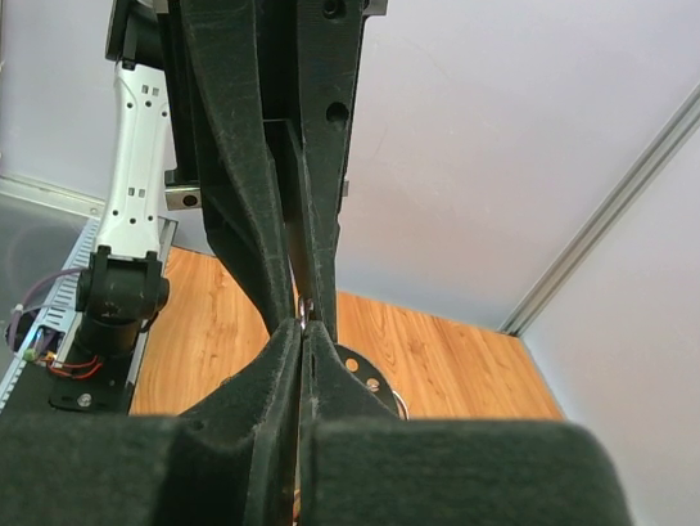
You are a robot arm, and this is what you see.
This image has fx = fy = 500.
1. what's the real distance the spot at (569,84) to the spot at (366,229)
Measure in cm.
My estimate is 39.9 centimeters.
2. Ranking the spot at (635,28) and the spot at (39,374) by distance from the camera, which comes out farther?
I think the spot at (635,28).
3. Checking: how far is the spot at (39,374) from the spot at (658,264)? Measure in cm.
Somewhere around 90.1 centimeters.
